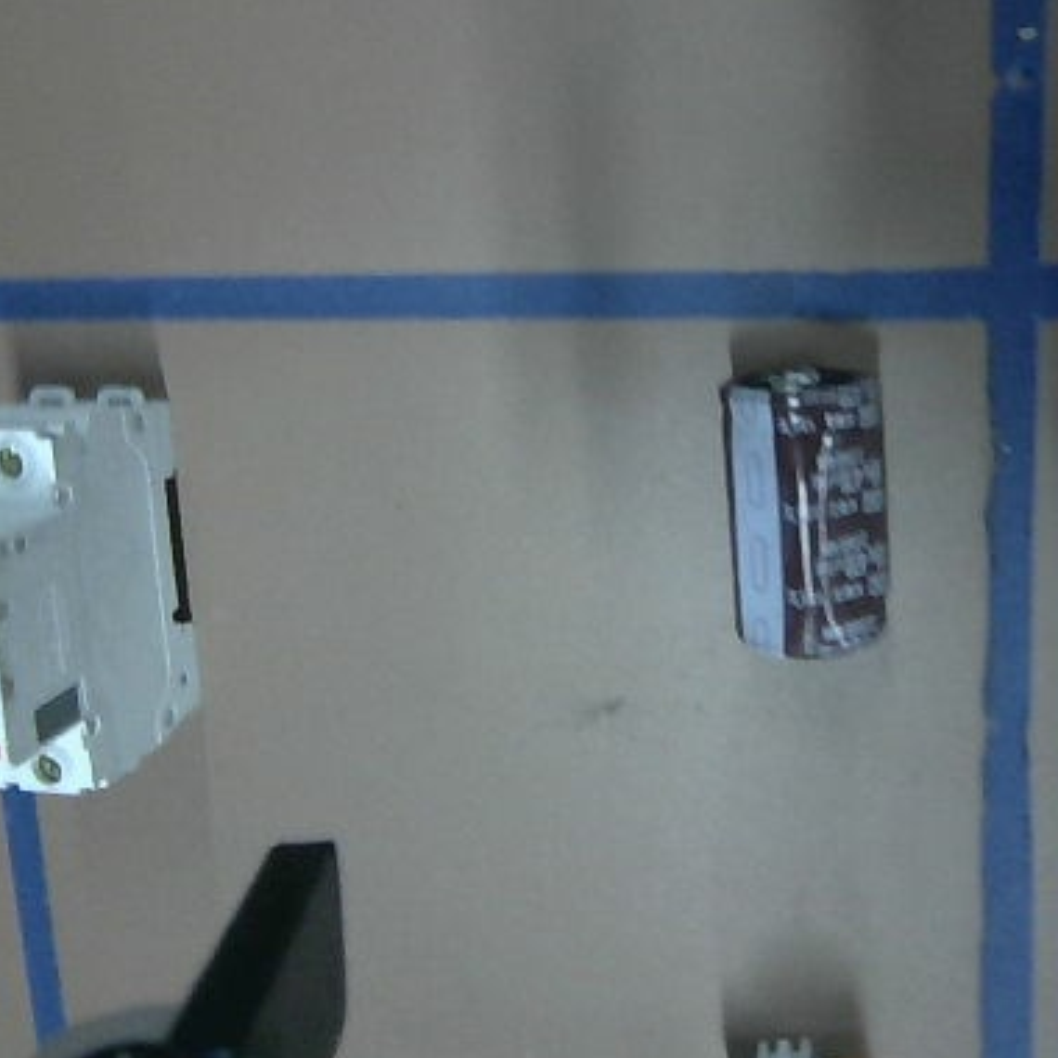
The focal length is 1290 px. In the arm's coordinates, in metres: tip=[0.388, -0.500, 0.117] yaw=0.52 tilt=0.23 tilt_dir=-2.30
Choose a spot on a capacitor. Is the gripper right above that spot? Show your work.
Capacitor: at (806, 513)
Where the gripper would land: (789, 622)
Error right in the picture ≈ 0.002 m
Error up in the picture ≈ 0.022 m
Picture right, in the arm's axes = (cos(yaw), sin(yaw)) = (cos(0.52), sin(0.52)) = (0.868, 0.497)
Picture up, in the arm's axes = (-sin(yaw), cos(yaw)) = (-0.497, 0.868)
Move = error right · picture right + error up · picture up = 0.002 · (0.868, 0.497) + 0.022 · (-0.497, 0.868) = (-0.009, 0.020) m
Target = tip + move = (0.388, -0.500) + (-0.009, 0.020) = (0.379, -0.480) m
Distance to move = √((-0.009)² + 0.020²) = 0.022 m
Lined up (within 0.02 m)? 0.022 ≥ 0.02, so no
